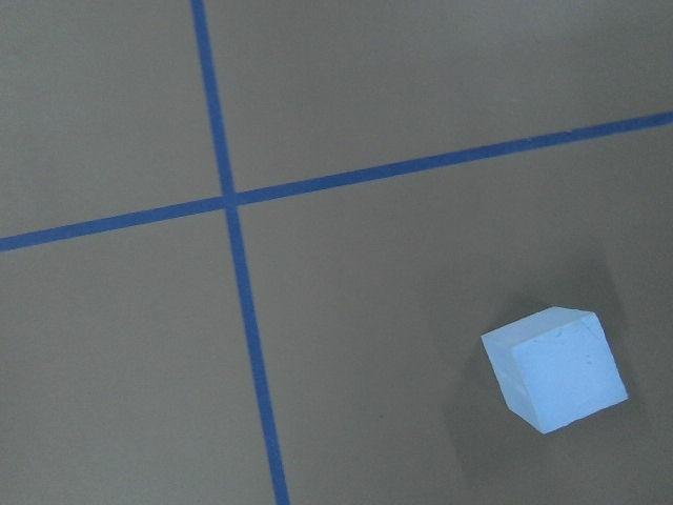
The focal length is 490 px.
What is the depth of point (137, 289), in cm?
36.4
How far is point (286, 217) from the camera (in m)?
0.370
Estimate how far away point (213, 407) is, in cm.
36.3
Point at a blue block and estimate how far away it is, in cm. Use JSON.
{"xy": [552, 362], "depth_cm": 30.9}
